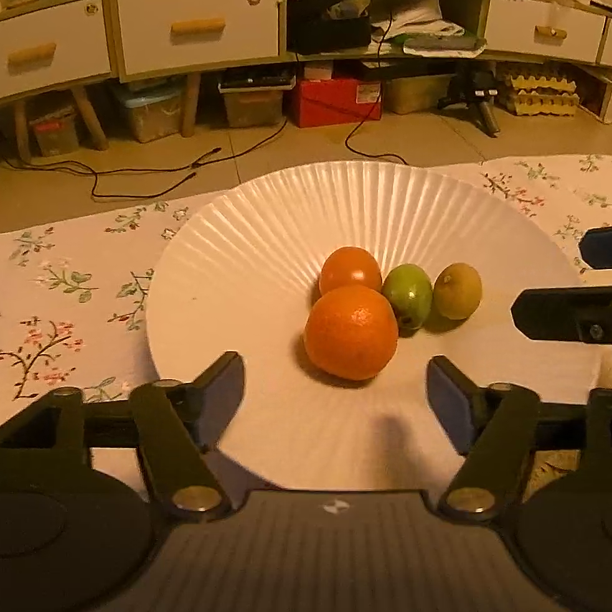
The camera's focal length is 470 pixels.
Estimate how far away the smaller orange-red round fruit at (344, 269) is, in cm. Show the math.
True span ≈ 2.9 cm
Edges: (320, 272), (379, 267)
Apparent span = √((379 − 320)² + (272 − 267)²) = 59 px
Depth = focal length × true span / apparent span = 470 × 2.9 / 59 = 23.1 cm
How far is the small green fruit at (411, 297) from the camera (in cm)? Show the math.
True span ≈ 3.2 cm
Edges: (398, 266), (423, 326)
Apparent span = √((423 − 398)² + (326 − 266)²) = 65 px
Depth = focal length × true span / apparent span = 470 × 3.2 / 65 = 23.1 cm
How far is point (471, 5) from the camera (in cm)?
105.5
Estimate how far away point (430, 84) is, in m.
1.197
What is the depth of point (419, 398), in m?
0.198
